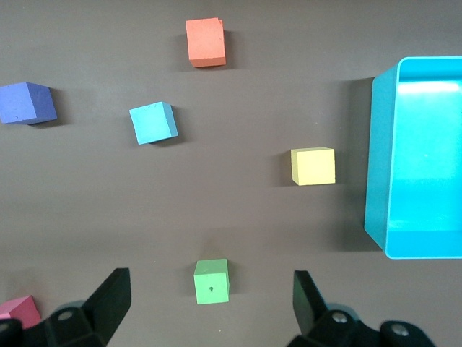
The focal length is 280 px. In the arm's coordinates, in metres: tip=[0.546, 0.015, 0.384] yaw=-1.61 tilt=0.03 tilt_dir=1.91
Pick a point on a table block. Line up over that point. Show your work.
Table block: at (313, 164)
Going straight down, the gripper lands at: (230, 180)
Error right in the picture ≈ 0.145 m
Error up in the picture ≈ 0.036 m
Picture right, in the arm's axes = (cos(yaw), sin(yaw)) = (cos(-1.61), sin(-1.61)) = (-0.039, -0.999)
Picture up, in the arm's axes = (-sin(yaw), cos(yaw)) = (0.999, -0.039)
Move = error right × picture right + error up × picture up = 0.145 × (-0.039, -0.999) + 0.036 × (0.999, -0.039) = (0.030, -0.146) m
New position = tip + move = (0.546, 0.015) + (0.030, -0.146) = (0.576, -0.131) m
Length of the move = √(0.030² + (-0.146)²) = 0.149 m
Already lined up (within 0.02 m)? 0.149 ≥ 0.02, so no
